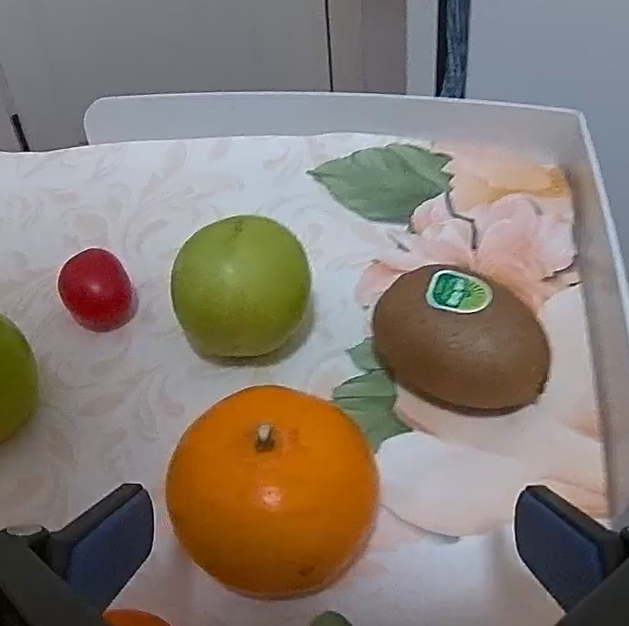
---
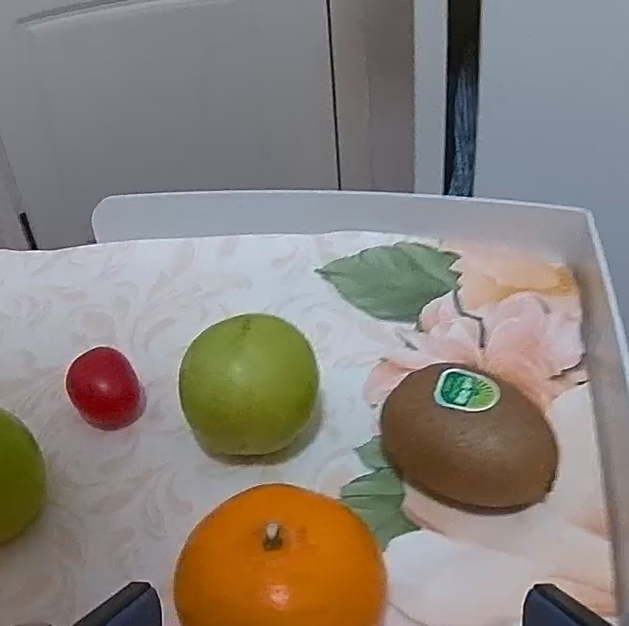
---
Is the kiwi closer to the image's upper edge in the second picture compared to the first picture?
No.
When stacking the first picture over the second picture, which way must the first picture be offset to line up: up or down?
Down.
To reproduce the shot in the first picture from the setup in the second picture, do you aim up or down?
Down.
